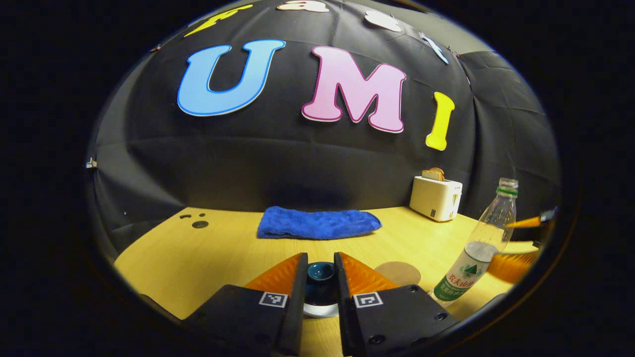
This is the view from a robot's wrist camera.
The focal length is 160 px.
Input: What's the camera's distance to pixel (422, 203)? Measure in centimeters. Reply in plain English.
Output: The camera sees pixel (422, 203) at a depth of 55.5 centimeters.
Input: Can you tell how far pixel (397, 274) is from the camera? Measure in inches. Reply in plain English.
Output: Pixel (397, 274) has a depth from the camera of 9.1 inches.
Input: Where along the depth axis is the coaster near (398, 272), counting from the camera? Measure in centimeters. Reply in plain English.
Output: The coaster near (398, 272) lies at roughly 23.6 centimeters from the camera.
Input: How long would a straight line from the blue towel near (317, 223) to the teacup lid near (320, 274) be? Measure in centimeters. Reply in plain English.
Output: The blue towel near (317, 223) and the teacup lid near (320, 274) sit about 35.3 centimeters from each other.
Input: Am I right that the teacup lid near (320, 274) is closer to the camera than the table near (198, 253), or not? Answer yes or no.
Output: yes
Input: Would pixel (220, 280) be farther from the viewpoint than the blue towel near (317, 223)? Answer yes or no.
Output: no
